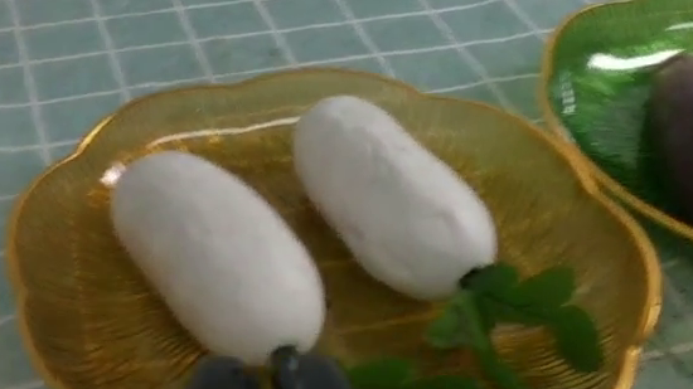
How far back from the lens is the spot at [495, 74]? Give it in centimetres.
=> approx. 62.3cm
Range to the spot at [475, 232]? Give it in centimetres.
=> approx. 44.2cm
Report the depth value at the spot at [349, 93]. Give it in centimetres.
=> approx. 53.5cm
